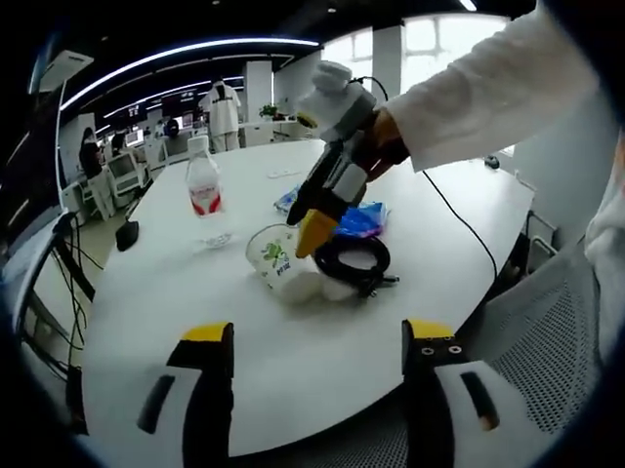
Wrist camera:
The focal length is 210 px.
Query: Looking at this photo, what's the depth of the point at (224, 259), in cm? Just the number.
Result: 28.8
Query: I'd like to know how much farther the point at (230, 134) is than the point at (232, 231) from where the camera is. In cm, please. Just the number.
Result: 207.7
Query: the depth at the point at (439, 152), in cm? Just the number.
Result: 18.7
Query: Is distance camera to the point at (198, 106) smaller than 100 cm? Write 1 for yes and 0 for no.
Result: 0
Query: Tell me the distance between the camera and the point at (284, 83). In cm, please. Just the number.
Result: 521.0
